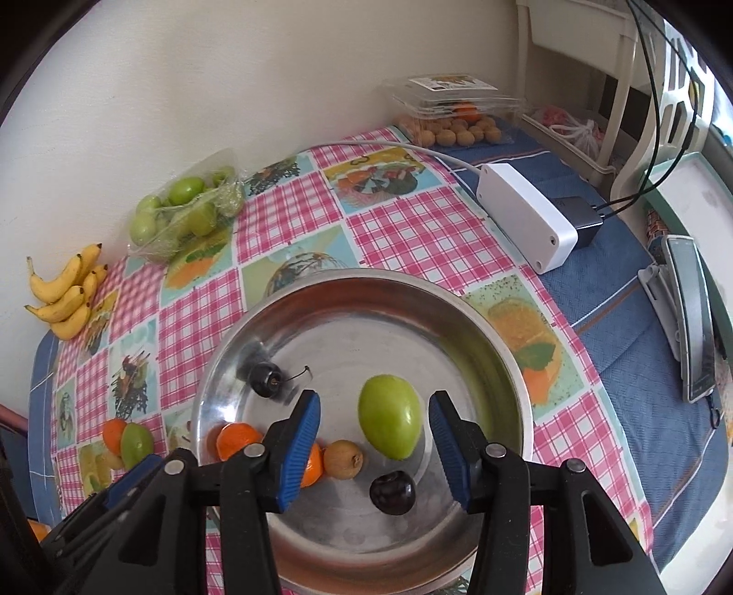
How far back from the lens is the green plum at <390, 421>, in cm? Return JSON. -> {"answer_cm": 15.0}
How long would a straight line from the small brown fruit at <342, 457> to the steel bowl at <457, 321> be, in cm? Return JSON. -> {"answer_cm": 11.5}
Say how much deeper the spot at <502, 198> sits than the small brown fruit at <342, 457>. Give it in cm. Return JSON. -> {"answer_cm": 6.7}
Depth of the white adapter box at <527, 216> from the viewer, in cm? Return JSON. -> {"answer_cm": 20.3}
